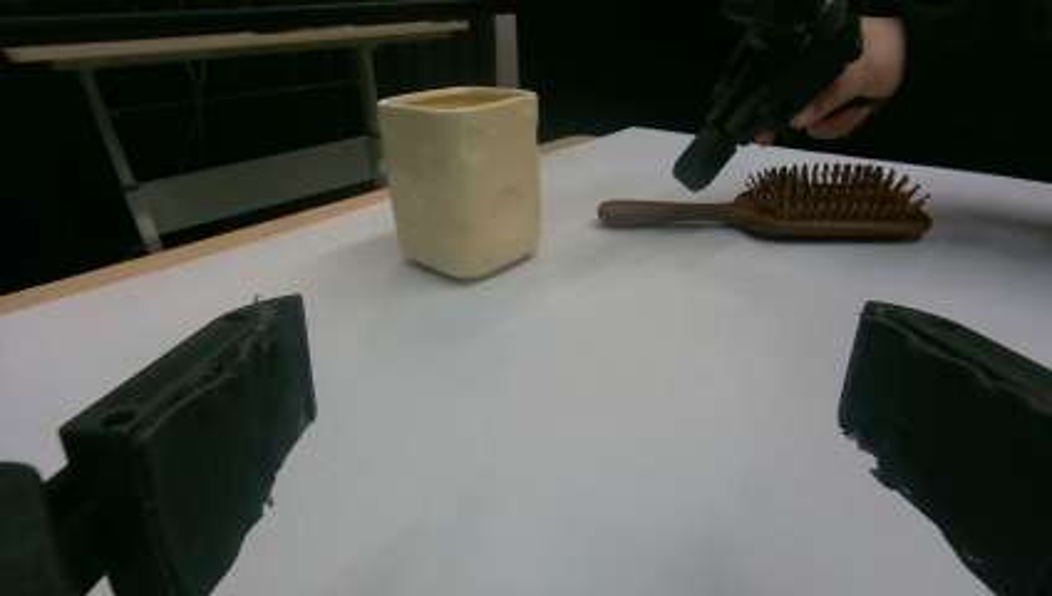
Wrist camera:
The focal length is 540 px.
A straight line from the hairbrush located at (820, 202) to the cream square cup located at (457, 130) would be 27 cm long.
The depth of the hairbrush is 39 cm.
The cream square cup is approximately 10 cm in width.
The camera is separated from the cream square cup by 30 cm.
